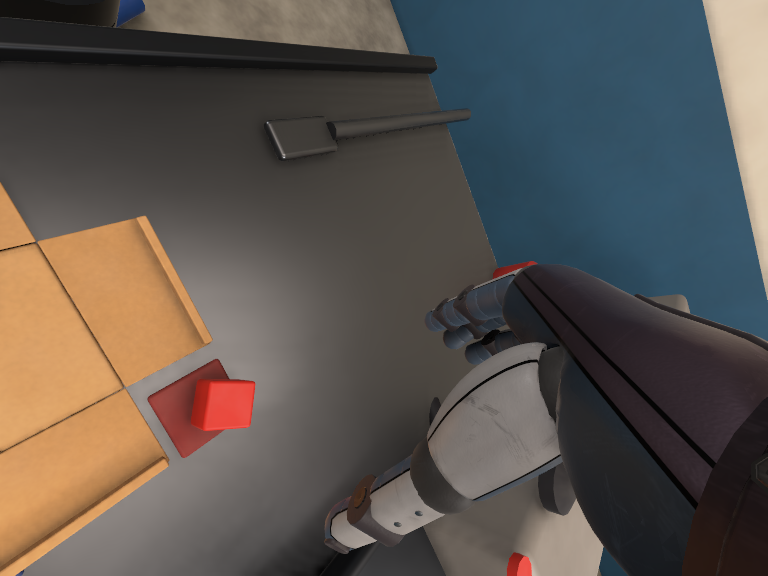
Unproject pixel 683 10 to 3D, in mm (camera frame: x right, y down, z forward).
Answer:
(1284, -1190, 1478)

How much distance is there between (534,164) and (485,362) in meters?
2.33

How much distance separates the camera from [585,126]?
6.090 ft

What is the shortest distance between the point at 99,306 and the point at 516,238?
2355 millimetres

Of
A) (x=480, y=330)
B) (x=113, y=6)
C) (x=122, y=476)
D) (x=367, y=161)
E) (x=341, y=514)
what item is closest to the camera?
(x=341, y=514)

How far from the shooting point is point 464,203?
858 millimetres

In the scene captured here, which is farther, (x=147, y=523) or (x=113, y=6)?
(x=113, y=6)

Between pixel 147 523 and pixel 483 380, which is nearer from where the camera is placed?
pixel 483 380

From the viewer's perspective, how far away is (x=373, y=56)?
0.67 m

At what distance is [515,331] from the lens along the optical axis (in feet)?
0.31

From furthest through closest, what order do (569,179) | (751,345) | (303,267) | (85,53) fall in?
(569,179), (303,267), (85,53), (751,345)

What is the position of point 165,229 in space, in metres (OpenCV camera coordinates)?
(-0.256, -0.068, 0.403)

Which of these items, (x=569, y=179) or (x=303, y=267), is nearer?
(x=303, y=267)

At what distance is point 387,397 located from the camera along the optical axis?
1.949 feet

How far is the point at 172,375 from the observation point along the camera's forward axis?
386mm

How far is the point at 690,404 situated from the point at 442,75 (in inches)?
102.43

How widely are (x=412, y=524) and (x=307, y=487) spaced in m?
0.45

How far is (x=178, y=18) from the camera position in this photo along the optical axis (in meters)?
1.30

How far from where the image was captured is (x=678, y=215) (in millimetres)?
1761

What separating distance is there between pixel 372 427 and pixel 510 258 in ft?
6.97

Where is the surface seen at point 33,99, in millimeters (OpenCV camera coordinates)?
(-348, -187, 342)

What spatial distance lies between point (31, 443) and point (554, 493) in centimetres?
56.2

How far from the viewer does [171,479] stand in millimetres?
371
